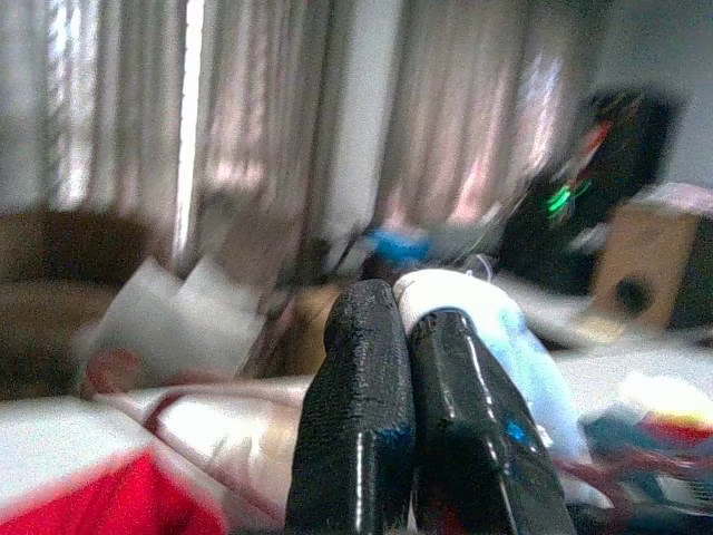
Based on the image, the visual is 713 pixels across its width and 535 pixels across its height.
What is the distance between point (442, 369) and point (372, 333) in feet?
0.04

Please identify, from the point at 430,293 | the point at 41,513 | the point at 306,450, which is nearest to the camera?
the point at 306,450

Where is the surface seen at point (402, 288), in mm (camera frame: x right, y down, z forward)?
(9, 4, 94)

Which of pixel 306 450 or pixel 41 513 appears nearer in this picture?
pixel 306 450

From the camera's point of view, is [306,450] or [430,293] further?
[430,293]

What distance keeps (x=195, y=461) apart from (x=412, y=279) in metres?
0.45

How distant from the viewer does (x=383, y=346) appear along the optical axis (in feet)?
0.23

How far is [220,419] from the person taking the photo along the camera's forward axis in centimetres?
54.4

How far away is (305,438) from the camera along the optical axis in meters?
0.06

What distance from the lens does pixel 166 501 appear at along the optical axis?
0.36m

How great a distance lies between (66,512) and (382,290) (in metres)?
0.40

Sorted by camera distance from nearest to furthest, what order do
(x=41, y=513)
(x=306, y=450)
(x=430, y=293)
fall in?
(x=306, y=450), (x=430, y=293), (x=41, y=513)

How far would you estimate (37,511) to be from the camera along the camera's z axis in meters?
0.35

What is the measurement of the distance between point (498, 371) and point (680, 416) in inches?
32.46

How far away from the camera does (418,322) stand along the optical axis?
0.260 ft

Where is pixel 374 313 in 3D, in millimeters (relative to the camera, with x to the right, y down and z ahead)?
(2, 8, 80)

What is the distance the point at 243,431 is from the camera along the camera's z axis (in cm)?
52.7

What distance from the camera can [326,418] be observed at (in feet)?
0.20

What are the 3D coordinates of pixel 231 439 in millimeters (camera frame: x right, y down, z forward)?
(-145, 191, 509)

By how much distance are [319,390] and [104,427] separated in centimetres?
53.9

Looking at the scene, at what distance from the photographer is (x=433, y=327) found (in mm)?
77

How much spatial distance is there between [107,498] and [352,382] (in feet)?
1.30
